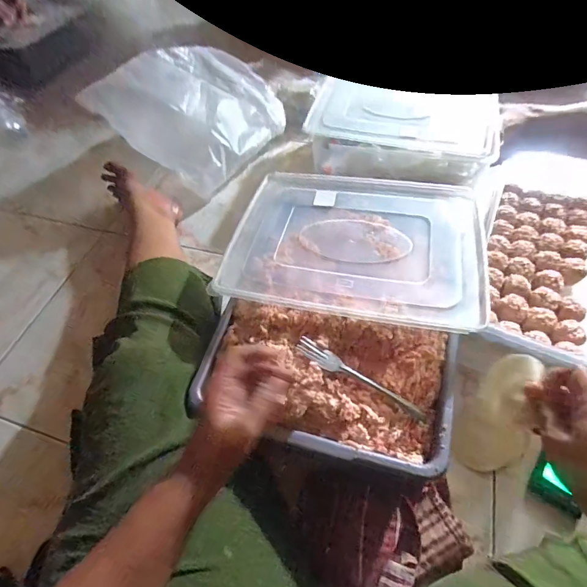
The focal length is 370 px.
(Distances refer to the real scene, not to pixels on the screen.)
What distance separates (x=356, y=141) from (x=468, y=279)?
0.394 meters

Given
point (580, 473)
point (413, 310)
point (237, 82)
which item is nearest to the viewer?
point (580, 473)

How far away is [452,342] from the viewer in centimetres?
45.8

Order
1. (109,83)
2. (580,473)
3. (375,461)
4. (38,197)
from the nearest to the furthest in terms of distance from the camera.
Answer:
(580,473) < (375,461) < (109,83) < (38,197)

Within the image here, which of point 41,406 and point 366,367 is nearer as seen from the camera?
point 366,367

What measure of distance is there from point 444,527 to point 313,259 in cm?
37.8

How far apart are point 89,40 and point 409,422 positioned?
1703 mm

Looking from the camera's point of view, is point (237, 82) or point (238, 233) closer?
point (238, 233)

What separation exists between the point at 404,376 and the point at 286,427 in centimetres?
16.0

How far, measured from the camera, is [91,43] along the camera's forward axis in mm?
1384

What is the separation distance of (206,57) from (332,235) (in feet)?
2.102

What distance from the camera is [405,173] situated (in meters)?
0.722

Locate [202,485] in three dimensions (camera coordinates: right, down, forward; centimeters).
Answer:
(-7.7, 16.3, 31.3)

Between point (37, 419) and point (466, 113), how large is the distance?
97.5 cm

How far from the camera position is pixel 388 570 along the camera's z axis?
1.399 feet

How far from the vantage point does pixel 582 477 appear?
0.965 feet

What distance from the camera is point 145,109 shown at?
76.8 centimetres

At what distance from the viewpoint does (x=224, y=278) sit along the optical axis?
1.663 ft

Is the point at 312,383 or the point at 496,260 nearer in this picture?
the point at 312,383

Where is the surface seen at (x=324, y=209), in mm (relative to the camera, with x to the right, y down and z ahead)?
(50, -137, 602)

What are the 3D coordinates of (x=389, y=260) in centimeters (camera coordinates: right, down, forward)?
(13.7, -4.7, 52.5)

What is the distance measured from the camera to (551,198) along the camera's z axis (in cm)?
62.2

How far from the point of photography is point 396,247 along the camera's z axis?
536 millimetres
